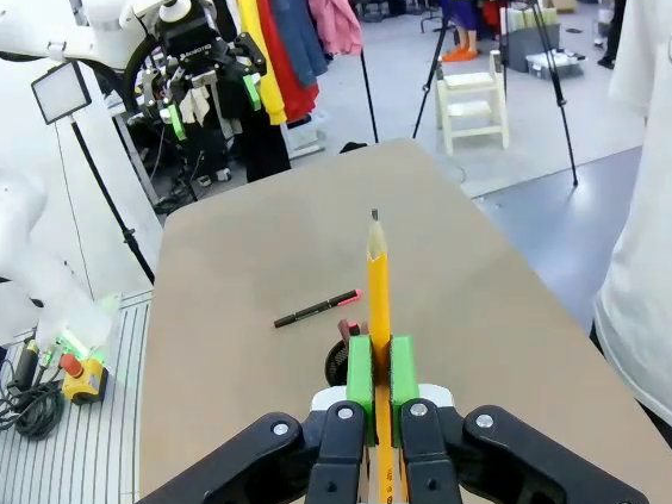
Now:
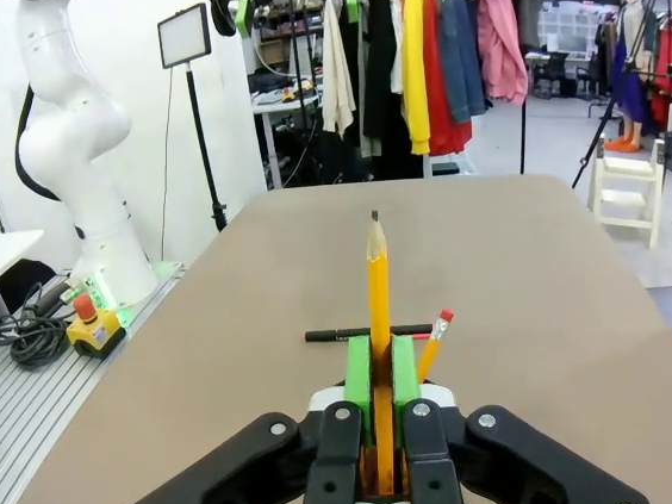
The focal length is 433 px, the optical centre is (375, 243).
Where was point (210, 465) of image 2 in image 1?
on the gripper
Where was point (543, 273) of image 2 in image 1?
[418, 228]
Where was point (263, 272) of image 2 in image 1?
[215, 285]
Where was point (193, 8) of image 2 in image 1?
[65, 64]
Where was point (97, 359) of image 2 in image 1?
[96, 402]
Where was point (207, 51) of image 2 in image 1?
[88, 102]
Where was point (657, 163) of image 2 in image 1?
[496, 73]
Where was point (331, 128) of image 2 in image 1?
[191, 119]
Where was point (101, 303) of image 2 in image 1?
[76, 354]
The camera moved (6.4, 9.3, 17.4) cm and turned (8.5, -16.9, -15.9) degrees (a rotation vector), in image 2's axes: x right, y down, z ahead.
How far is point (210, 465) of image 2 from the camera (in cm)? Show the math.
In image 1: it moves with the camera, so can't triangulate
Estimated depth: about 9.7 cm
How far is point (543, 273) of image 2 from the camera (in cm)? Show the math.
In image 1: (418, 228)
Lens distortion: too large to triangulate
Estimated depth: about 49.1 cm
